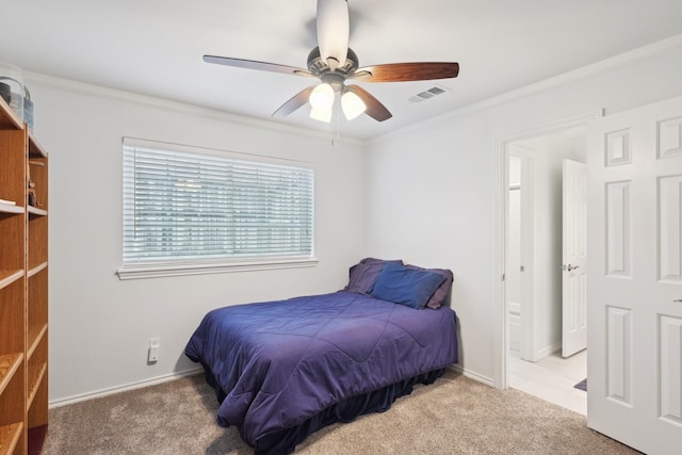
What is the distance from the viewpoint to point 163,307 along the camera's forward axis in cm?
288

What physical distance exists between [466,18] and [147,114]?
2.49 meters

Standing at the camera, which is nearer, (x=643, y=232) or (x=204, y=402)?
(x=643, y=232)

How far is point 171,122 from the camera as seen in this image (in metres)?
2.92

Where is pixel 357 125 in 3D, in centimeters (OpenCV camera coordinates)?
(17, -107, 357)

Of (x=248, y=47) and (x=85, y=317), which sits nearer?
(x=248, y=47)

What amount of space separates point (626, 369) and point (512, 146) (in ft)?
6.49

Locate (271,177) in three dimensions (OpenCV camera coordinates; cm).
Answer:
(-72, -52, 351)

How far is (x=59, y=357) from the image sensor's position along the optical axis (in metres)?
2.48

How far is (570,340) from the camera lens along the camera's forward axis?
11.4ft

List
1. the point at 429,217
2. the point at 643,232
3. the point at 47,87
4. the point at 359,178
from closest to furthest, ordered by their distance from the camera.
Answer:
the point at 643,232, the point at 47,87, the point at 429,217, the point at 359,178

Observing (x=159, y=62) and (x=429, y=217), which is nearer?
(x=159, y=62)

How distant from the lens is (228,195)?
3248mm

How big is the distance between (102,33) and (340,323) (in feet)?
7.50

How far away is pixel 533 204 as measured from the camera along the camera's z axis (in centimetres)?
340

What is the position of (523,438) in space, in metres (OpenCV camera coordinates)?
(1.13, 1.30, 2.10)

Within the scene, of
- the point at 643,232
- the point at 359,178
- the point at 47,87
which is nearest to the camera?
the point at 643,232

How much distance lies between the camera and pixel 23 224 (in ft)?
4.66

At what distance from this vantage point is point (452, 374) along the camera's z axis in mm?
3062

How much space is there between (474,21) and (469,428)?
2422mm

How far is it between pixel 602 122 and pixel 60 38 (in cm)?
328

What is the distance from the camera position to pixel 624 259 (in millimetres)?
2041

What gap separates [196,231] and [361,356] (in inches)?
72.6
